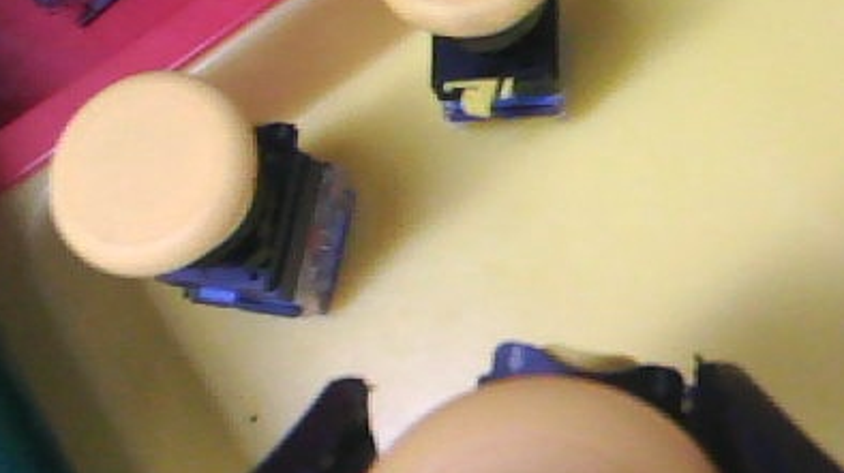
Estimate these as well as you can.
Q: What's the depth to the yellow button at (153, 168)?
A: 192 millimeters
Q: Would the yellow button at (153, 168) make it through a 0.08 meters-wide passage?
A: Yes
